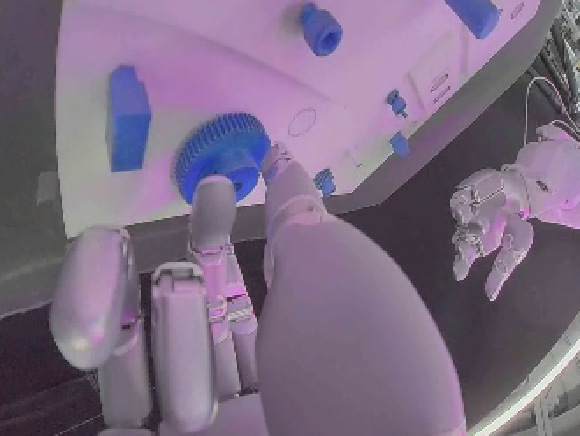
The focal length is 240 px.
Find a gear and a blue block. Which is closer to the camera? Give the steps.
Gear: pixel (220, 153), depth ≈ 11.8 cm
Blue block: pixel (129, 116), depth ≈ 5.7 cm
Depths: 5.7 < 11.8
Closer to the camera: blue block
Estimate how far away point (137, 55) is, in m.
0.062
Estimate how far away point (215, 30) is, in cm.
6.7
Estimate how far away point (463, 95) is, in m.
0.282
